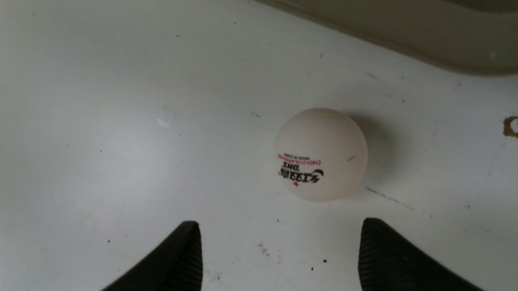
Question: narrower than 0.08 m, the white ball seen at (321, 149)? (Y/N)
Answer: Y

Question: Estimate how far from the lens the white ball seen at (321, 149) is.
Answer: 141 mm

